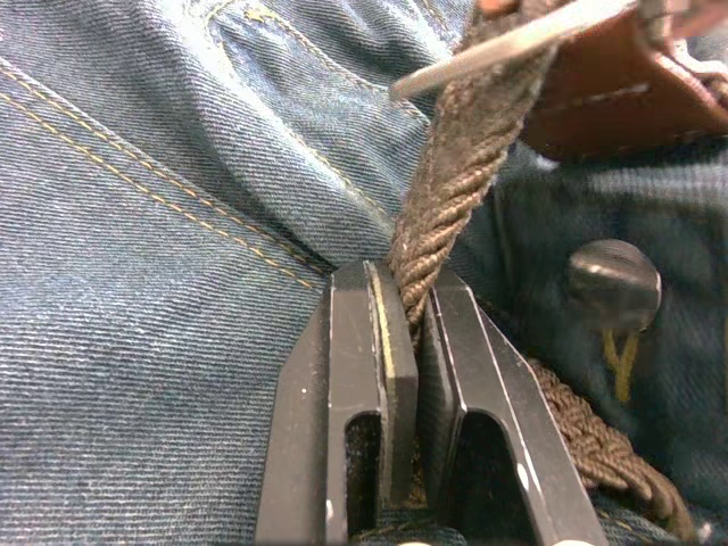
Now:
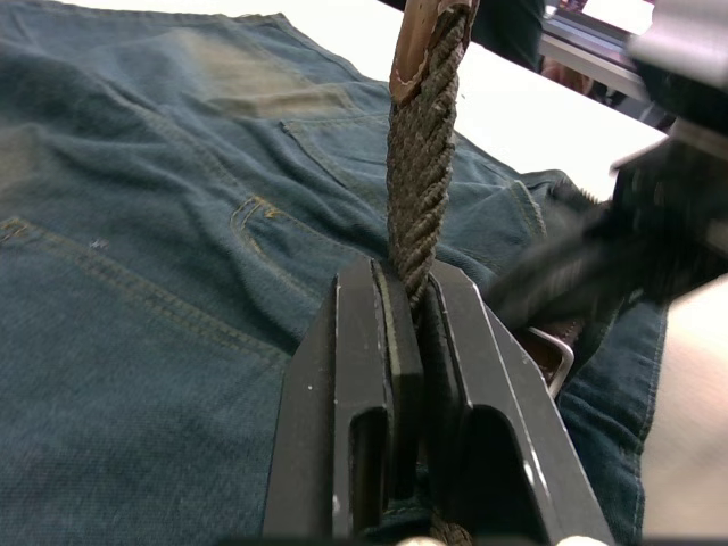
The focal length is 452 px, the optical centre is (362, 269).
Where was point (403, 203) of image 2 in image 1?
on the gripper
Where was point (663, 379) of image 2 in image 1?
out of view
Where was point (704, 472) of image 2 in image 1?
out of view
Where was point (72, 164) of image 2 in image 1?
out of view
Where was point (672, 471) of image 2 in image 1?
out of view
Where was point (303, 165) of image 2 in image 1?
out of view
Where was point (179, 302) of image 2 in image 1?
[117, 140]
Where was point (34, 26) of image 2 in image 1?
out of view
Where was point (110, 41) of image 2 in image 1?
out of view
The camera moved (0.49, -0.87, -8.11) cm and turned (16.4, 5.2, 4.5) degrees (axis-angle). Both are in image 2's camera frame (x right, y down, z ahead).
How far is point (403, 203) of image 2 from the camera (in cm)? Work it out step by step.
Match in image 1: it moves with the camera, so can't triangulate
Estimated depth ≈ 8.3 cm
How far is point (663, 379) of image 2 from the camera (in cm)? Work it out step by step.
Match in image 1: out of view, so can't triangulate
Estimated depth ≈ 25.3 cm
